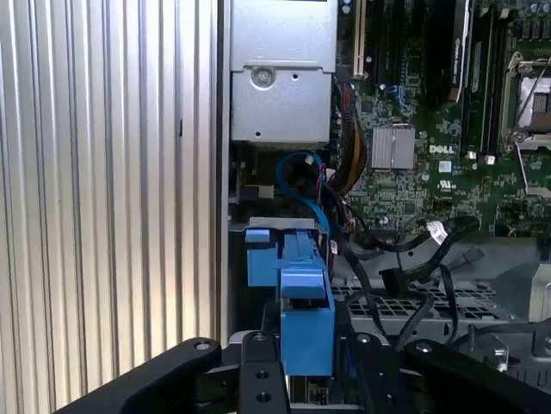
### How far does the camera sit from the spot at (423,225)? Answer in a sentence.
The estimated depth of the spot at (423,225) from the camera is 371 millimetres.

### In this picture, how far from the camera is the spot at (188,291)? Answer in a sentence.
The camera is separated from the spot at (188,291) by 406 millimetres.

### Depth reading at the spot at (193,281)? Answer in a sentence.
Relative to the camera, the spot at (193,281) sits at a depth of 403 millimetres.

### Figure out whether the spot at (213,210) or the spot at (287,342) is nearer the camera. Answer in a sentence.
From the camera's viewpoint, the closer of the spot at (287,342) and the spot at (213,210) is the spot at (287,342).

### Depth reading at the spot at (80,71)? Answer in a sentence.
The camera depth at the spot at (80,71) is 376 millimetres.

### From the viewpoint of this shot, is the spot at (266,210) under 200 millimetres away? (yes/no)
No

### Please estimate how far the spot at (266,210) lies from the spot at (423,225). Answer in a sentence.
The estimated distance from the spot at (423,225) to the spot at (266,210) is 193 millimetres.

